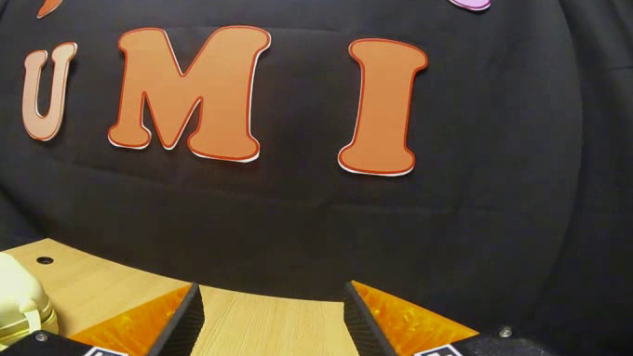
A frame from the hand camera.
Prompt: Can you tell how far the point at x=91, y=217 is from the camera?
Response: 63.4 centimeters

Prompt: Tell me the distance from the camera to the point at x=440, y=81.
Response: 57.5 centimeters

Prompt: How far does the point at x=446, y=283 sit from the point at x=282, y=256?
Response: 42.8 centimeters

